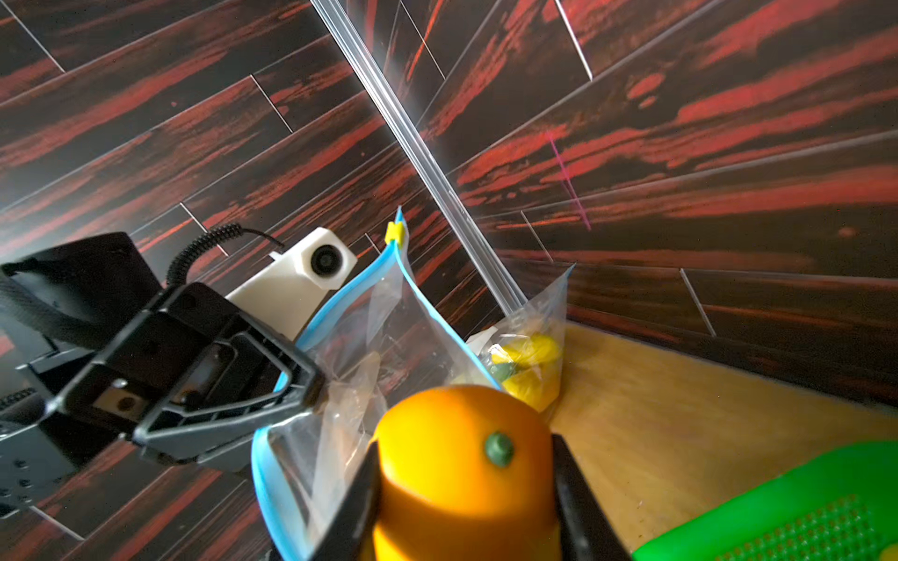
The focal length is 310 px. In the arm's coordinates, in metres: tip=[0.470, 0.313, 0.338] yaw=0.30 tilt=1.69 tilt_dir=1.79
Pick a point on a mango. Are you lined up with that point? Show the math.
Mango: pixel (457, 475)
Going straight down, the gripper lands at: (456, 457)
Error right in the picture ≈ 0.008 m
Error up in the picture ≈ -0.019 m
Picture right, in the arm's axes = (cos(yaw), sin(yaw)) = (cos(0.30), sin(0.30)) = (0.955, 0.296)
Picture up, in the arm's axes = (-sin(yaw), cos(yaw)) = (-0.296, 0.955)
Move = error right × picture right + error up × picture up = 0.008 × (0.955, 0.296) + (-0.019) × (-0.296, 0.955) = (0.013, -0.016) m
Goal = tip + move = (0.470, 0.313) + (0.013, -0.016) = (0.483, 0.297) m
Distance to move = √(0.013² + (-0.016)²) = 0.021 m
Lined up (within 0.02 m)? 0.021 ≥ 0.02, so no
